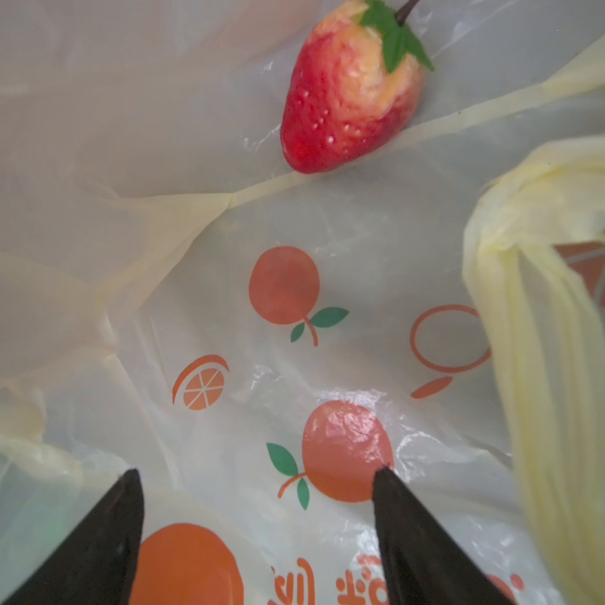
the red strawberry-like fruit left-right offset	4 cm to the right
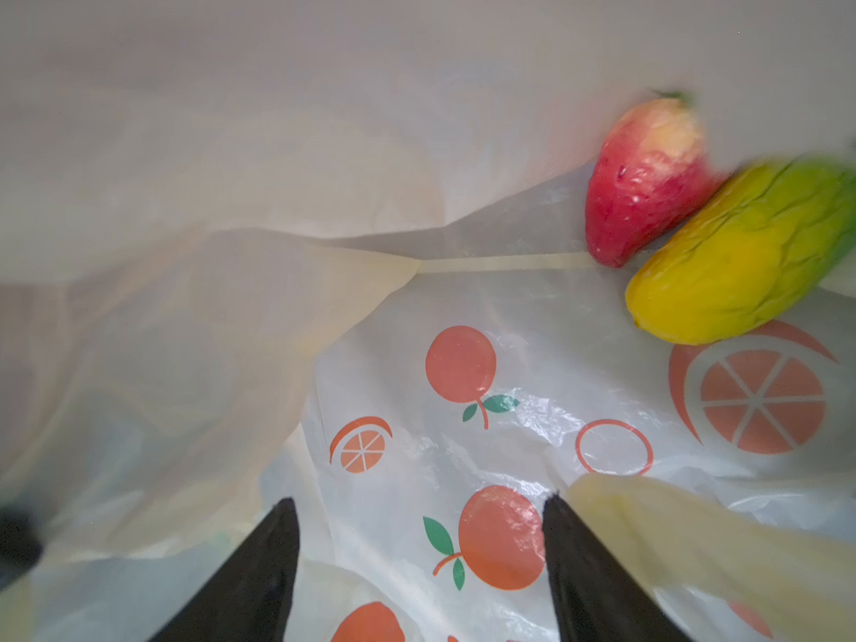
the yellow-green fruit located at (790,215) left-right offset	14 cm to the right
